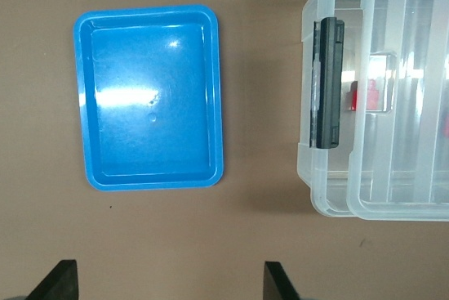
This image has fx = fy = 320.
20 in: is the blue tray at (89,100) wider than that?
Nope
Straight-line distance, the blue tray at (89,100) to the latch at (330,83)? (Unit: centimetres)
My estimate is 42.4 cm.
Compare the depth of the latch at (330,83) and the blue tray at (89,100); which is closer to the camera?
That would be the latch.
